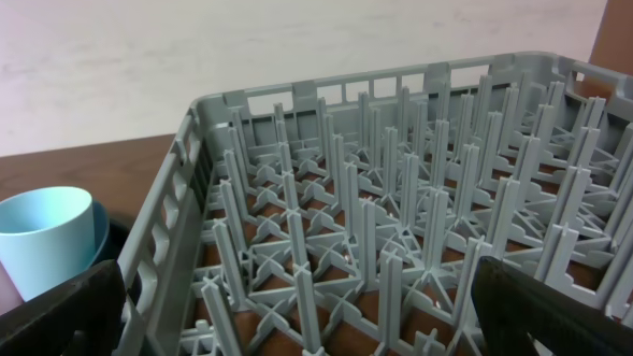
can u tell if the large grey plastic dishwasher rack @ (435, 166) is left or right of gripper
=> right
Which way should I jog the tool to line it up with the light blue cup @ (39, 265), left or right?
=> left
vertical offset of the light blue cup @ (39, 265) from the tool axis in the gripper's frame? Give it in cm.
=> down 11.3
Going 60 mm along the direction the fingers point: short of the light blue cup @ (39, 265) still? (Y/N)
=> Y
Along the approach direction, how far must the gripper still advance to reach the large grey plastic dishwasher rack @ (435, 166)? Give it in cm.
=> 26.4
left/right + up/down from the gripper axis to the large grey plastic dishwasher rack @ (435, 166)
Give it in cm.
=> right 14.7; down 8.8
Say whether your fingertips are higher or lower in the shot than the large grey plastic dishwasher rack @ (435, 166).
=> lower
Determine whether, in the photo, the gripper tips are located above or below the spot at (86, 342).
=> above
